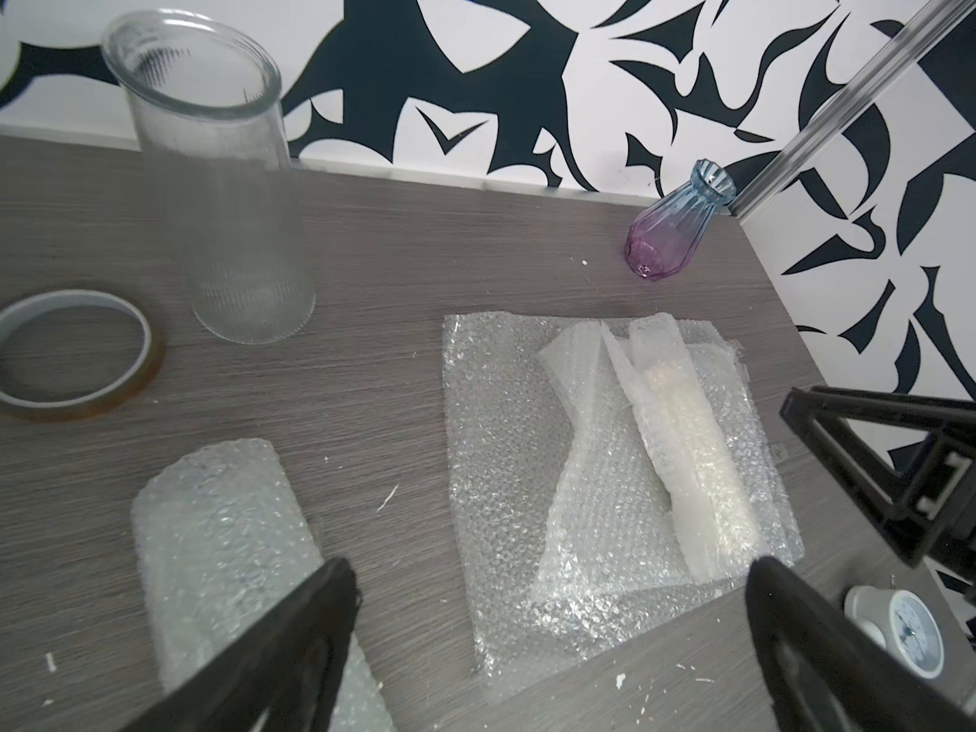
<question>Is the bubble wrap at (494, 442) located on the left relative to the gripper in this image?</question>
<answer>Yes.</answer>
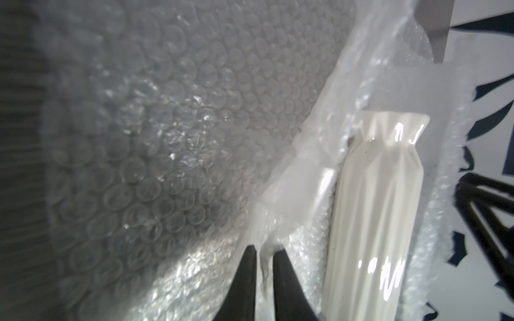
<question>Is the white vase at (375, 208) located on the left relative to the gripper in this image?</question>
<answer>No.</answer>
